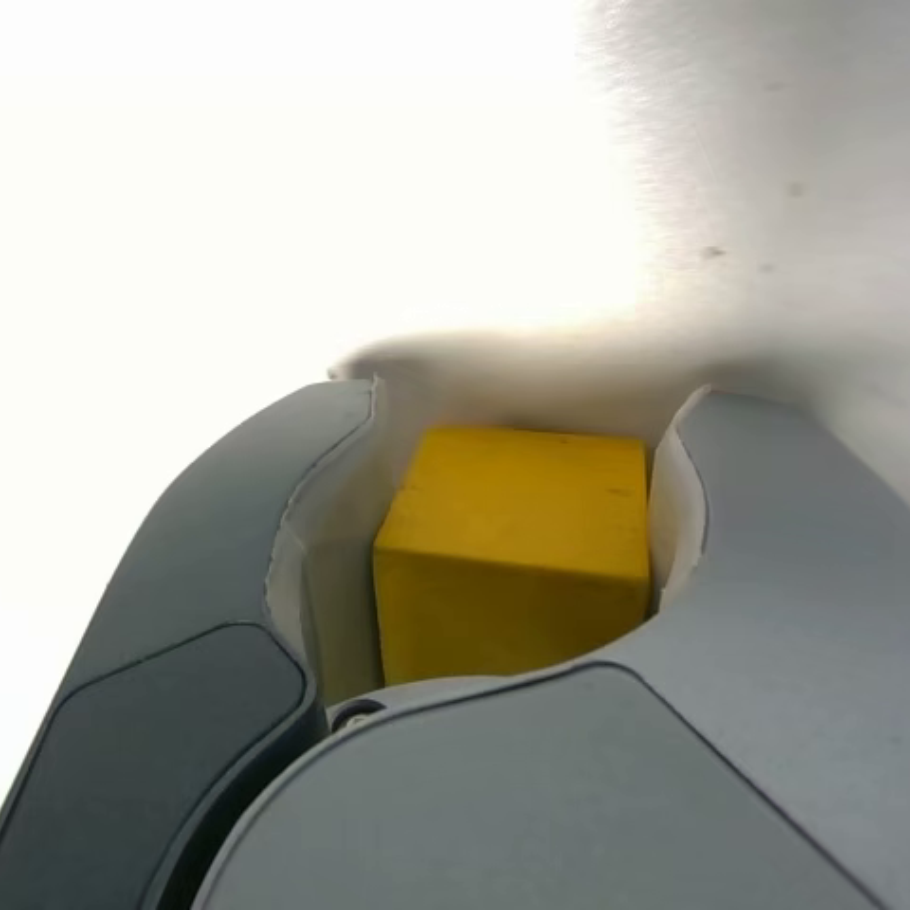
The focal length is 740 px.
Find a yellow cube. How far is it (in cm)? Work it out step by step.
Location: (516, 550)
Edges: (373, 557), (648, 552)
Size in the image = sqrt((648 - 373)^2 + (557 - 552)^2) = 275 px
Physical size ≈ 4.0 cm
Depth = focal length * physical size / size in the image = 740 * 4.0 / 275 = 10.8 cm
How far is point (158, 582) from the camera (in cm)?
8.4
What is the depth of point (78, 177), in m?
0.142
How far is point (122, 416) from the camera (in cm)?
17.0
